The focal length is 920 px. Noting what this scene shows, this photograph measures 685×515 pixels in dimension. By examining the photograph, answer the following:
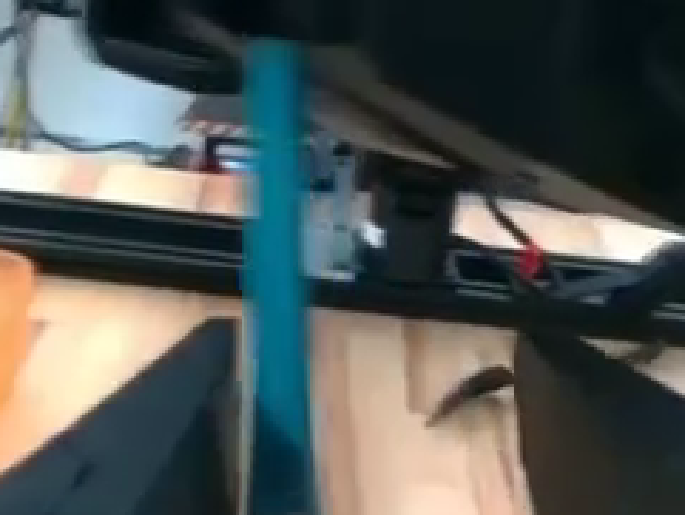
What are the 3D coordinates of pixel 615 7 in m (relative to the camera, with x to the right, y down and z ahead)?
(0.028, -0.026, 0.095)

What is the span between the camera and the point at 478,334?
0.573 m

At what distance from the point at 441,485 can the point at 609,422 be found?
1.255ft

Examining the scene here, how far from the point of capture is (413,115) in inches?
3.39

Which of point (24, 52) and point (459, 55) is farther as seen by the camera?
point (24, 52)

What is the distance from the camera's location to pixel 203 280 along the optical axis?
570 millimetres

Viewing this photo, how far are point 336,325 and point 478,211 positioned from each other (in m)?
0.182

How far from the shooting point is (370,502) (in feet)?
1.426

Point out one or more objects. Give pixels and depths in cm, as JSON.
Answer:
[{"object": "dark frame rail", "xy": [657, 317], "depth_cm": 58.5}]

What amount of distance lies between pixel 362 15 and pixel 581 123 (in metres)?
0.035

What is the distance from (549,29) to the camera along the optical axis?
8.8 cm

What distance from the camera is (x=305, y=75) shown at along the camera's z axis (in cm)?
8.1

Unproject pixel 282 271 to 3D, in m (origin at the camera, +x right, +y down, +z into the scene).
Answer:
(-0.006, 0.001, 0.091)

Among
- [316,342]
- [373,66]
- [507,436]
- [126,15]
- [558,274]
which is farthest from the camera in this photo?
[558,274]

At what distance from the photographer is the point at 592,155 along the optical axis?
99 mm

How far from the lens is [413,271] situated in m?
0.578

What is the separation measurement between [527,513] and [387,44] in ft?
1.317

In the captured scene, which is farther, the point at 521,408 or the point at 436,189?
the point at 436,189
